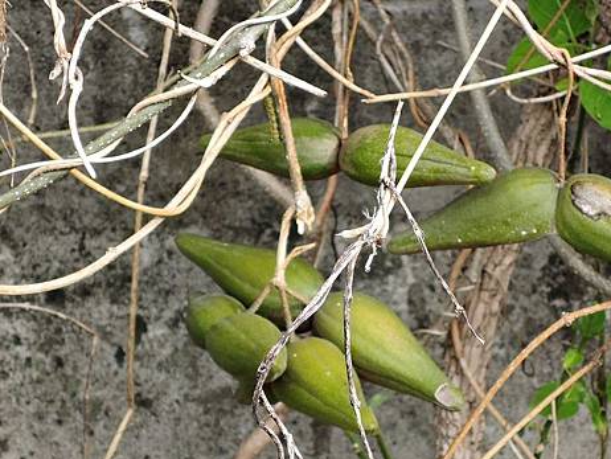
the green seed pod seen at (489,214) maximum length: 0.05 m.
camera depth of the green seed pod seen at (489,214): 0.50 m.
